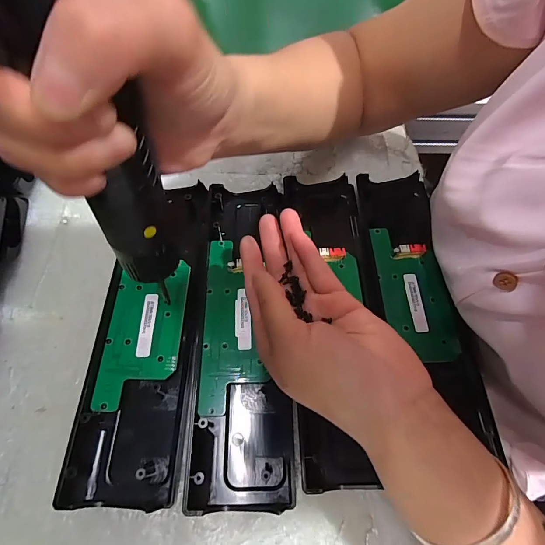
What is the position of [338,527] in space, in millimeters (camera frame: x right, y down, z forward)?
(42, 161, 215)

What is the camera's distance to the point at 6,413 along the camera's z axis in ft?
0.787

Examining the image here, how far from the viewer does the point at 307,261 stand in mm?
223

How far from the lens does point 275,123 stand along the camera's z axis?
21.1cm

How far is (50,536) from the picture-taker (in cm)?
20.8

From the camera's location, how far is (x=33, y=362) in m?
0.255

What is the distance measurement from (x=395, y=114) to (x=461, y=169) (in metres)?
0.118

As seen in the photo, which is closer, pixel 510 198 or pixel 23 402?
pixel 510 198

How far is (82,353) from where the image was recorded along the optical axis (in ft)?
0.843

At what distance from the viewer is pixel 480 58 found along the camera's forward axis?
8.66 inches

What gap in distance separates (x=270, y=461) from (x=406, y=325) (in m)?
0.140

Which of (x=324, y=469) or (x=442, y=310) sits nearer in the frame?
(x=324, y=469)

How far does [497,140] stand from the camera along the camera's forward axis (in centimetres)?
18.9

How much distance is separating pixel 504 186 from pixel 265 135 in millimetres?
135

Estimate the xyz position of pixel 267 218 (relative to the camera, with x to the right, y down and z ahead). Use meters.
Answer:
(-0.004, -0.038, 0.241)

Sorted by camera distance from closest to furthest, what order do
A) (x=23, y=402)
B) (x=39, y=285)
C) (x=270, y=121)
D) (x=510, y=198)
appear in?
(x=510, y=198) → (x=270, y=121) → (x=23, y=402) → (x=39, y=285)

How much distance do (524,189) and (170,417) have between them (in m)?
0.254

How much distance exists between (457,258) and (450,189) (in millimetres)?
44

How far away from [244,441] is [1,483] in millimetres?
159

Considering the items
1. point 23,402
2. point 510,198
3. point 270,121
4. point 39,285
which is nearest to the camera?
point 510,198

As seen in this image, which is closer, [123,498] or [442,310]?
[123,498]

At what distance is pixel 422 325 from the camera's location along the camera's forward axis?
10.37 inches

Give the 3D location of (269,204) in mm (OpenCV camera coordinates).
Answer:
(-3, -65, 322)
